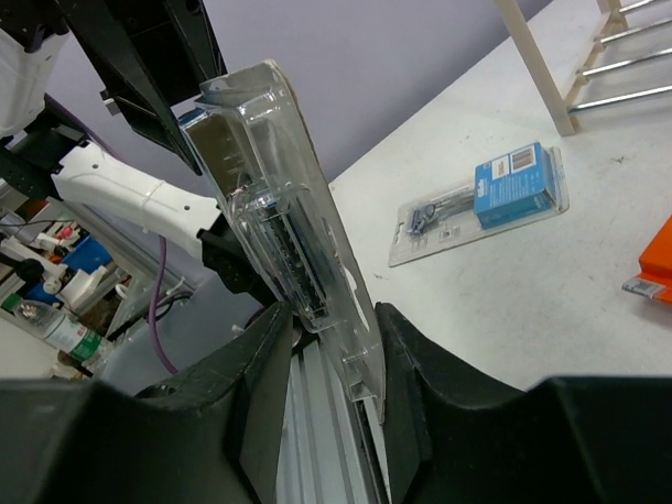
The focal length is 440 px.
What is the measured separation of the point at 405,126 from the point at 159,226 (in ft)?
1.42

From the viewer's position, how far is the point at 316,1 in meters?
0.67

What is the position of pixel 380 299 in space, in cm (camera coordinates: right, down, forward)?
(4.8, 5.2, 47.3)

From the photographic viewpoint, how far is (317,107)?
752mm

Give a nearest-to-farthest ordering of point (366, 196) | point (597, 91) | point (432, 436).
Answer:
point (432, 436) → point (597, 91) → point (366, 196)

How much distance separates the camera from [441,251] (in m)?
0.46

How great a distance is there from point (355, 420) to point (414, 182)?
1.081 feet

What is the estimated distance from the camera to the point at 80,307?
126.4 centimetres

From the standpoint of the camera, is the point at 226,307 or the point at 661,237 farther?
the point at 226,307

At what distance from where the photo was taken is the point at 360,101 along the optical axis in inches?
29.94

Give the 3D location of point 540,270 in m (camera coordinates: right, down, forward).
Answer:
(0.171, 0.015, 0.362)

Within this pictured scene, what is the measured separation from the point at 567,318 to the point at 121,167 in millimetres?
492

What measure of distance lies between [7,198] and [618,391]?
0.99 m

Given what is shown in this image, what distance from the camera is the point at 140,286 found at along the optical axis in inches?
42.71

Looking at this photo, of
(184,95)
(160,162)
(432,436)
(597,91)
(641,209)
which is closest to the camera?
(432,436)

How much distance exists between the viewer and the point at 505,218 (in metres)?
0.42

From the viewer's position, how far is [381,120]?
782mm

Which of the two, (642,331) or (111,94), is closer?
(111,94)

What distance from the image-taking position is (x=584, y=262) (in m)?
0.34

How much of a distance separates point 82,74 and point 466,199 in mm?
590

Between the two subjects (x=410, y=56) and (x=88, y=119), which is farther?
(x=410, y=56)

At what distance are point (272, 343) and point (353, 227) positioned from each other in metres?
0.52

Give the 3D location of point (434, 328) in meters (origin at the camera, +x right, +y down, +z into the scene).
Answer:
(0.090, 0.070, 0.397)
